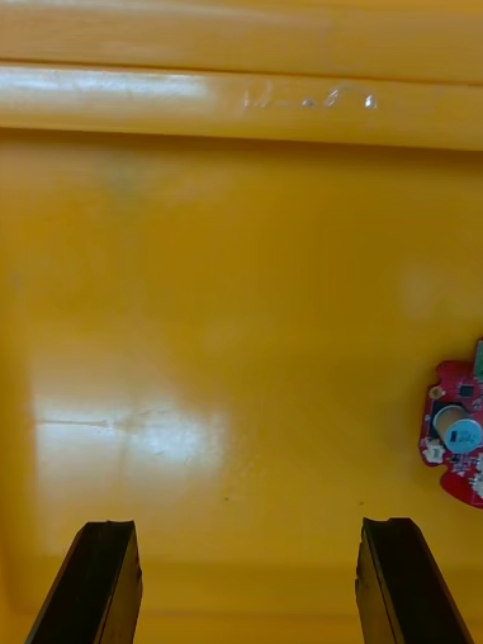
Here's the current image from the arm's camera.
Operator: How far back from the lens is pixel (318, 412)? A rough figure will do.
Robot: 23 cm, roughly.
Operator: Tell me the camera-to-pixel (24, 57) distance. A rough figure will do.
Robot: 12 cm from the camera.
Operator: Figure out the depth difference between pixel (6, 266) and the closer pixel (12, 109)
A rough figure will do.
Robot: About 8 cm.
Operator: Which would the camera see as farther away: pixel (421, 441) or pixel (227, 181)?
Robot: Pixel (421, 441) is the farther one.
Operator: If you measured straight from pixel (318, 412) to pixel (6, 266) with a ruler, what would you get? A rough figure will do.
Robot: That's roughly 15 cm.
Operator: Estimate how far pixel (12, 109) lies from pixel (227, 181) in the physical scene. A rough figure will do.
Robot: About 9 cm, straight-line.
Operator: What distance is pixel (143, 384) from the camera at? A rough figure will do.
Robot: 23 cm or so.
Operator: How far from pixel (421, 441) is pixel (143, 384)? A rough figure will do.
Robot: approx 13 cm
